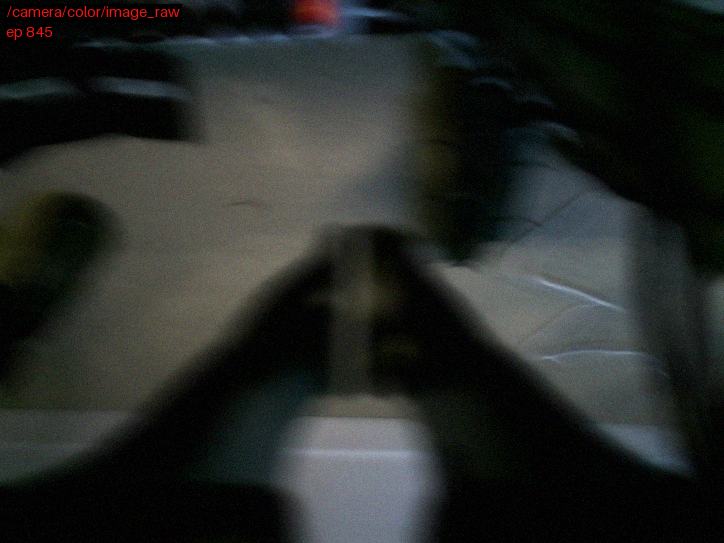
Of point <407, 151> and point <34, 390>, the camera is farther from point <34, 390>.
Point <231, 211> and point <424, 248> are 13 inches apart.
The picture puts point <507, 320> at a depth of 35 inches.
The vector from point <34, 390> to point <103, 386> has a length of 8 inches.
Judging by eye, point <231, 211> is 27 inches from the camera.
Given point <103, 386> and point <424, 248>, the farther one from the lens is point <103, 386>.
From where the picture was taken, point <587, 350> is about 38 inches away.
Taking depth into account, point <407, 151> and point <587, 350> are 27 inches apart.
